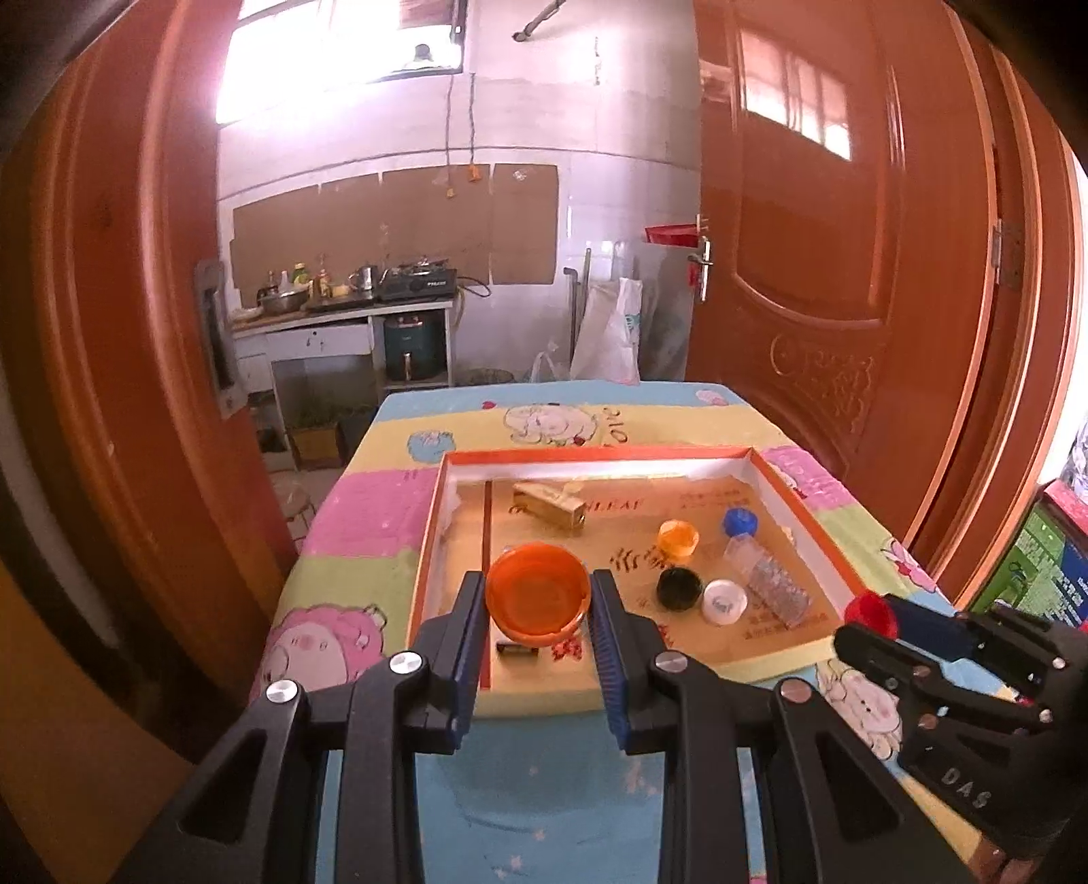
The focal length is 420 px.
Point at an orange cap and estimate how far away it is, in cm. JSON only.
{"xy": [538, 584], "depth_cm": 11.8}
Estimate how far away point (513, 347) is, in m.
2.111
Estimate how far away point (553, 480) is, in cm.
37.6
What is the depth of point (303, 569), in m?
0.268
